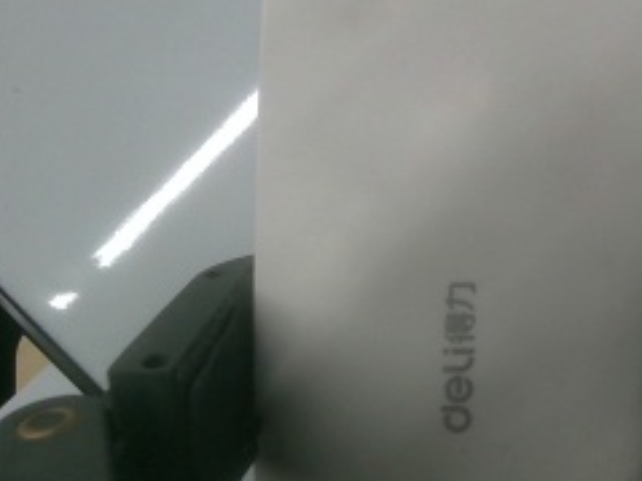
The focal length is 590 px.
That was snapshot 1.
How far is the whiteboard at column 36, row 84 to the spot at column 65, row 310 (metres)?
0.042
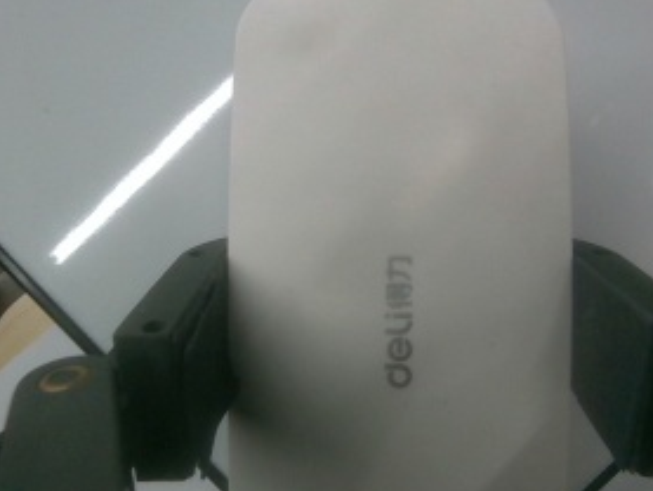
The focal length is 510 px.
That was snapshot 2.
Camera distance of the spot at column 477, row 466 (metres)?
0.088
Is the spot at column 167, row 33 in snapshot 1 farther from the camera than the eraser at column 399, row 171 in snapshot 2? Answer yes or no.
yes
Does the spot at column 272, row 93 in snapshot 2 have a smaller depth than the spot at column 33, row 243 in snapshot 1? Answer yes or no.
yes
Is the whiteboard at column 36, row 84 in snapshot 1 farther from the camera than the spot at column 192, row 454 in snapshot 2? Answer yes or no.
yes
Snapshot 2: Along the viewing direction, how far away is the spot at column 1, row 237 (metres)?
0.117
